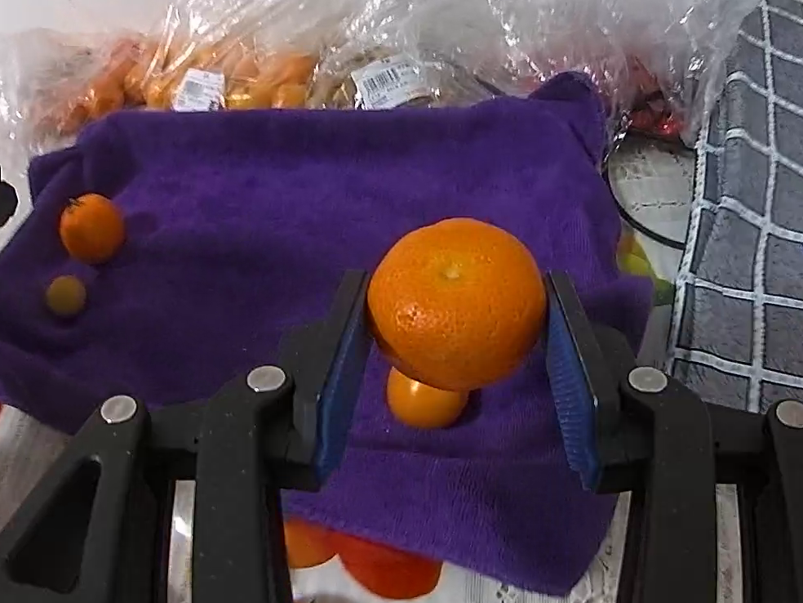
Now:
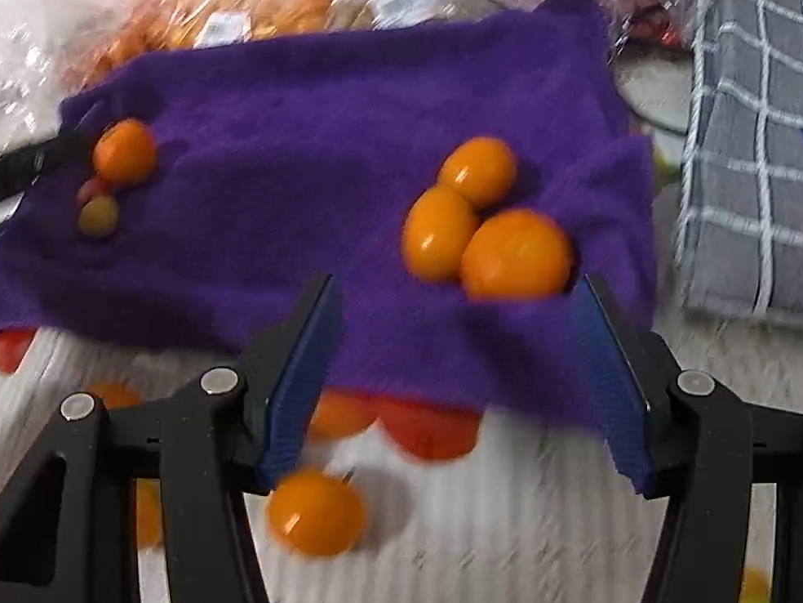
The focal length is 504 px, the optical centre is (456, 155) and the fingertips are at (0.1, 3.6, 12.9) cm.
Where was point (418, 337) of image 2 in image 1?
[387, 482]
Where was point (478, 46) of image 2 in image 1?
[466, 135]
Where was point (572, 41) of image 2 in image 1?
[566, 136]
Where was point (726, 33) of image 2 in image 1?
[734, 139]
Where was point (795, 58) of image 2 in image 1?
[802, 164]
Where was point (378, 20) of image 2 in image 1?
[360, 96]
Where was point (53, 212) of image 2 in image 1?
[19, 284]
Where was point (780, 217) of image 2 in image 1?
[773, 353]
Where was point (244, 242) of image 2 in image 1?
[213, 338]
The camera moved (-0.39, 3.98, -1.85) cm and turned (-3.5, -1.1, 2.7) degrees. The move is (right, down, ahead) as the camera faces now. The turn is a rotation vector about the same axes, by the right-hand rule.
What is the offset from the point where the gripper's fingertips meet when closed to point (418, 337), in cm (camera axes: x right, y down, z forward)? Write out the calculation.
Match in image 1: (387, 482)
Lens distortion: too large to triangulate
Depth by eye ≈ 16.2 cm
Right of the camera ≈ -1.3 cm
Down from the camera ≈ 6.2 cm
From the fingertips = (right, down, depth) − fingertips = (-1.3, 6.2, 16.2) − (0.1, 3.6, 12.9) = (-1.4, 2.6, 3.3) cm
Is that point where the fingertips would close? no
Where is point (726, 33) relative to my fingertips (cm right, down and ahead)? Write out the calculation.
Match in image 1: (734, 139)
Lens distortion: too large to triangulate
Depth by eye ≈ 25.3 cm
Right of the camera ≈ 15.5 cm
Down from the camera ≈ -7.0 cm
From the fingertips = (right, down, depth) − fingertips = (15.5, -7.0, 25.3) − (0.1, 3.6, 12.9) = (15.4, -10.6, 12.4) cm
Is that point where the fingertips would close? no
